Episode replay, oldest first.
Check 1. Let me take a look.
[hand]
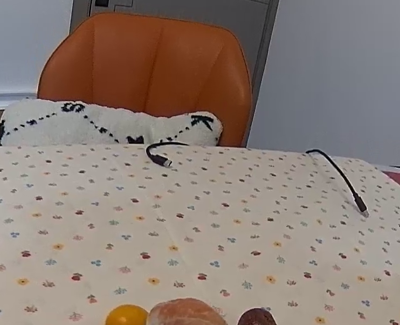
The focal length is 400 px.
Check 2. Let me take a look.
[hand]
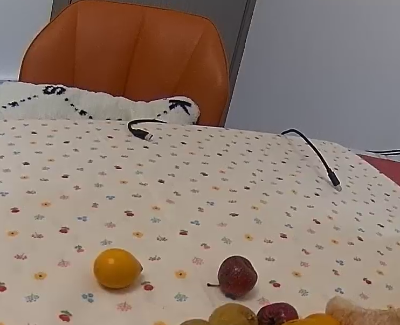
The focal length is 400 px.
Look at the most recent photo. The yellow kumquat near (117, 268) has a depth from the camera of two hundred sixteen millimetres.
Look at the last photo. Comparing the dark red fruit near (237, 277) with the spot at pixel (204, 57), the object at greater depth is the spot at pixel (204, 57).
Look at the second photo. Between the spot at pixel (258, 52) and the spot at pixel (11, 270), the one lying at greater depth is the spot at pixel (258, 52).
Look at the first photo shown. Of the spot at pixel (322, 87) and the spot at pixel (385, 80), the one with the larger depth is the spot at pixel (322, 87).
